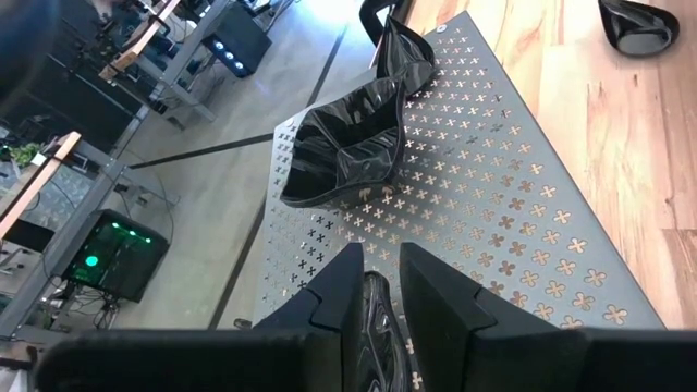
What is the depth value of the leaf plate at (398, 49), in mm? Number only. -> 277
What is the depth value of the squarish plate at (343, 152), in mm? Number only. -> 272
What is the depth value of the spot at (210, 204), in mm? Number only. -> 2491
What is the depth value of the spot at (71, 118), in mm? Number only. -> 3263
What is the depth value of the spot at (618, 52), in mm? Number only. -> 350
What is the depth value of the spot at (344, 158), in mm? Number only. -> 270
